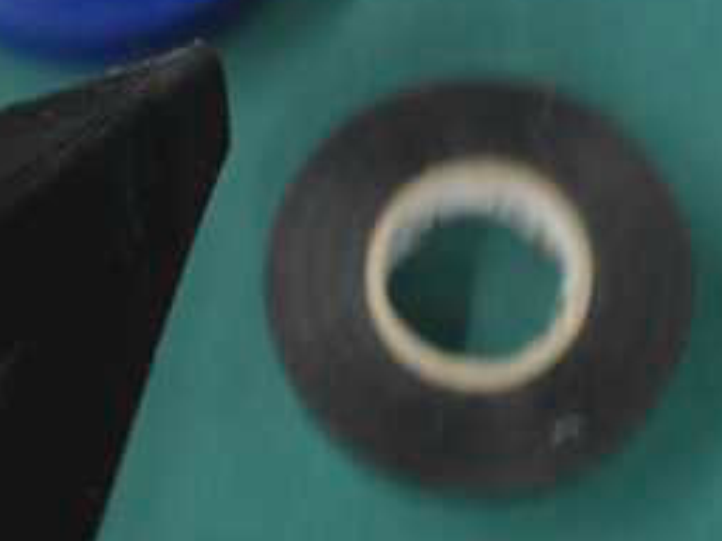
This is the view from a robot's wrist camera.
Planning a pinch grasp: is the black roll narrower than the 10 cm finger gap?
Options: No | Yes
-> Yes
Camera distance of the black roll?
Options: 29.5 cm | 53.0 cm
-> 29.5 cm
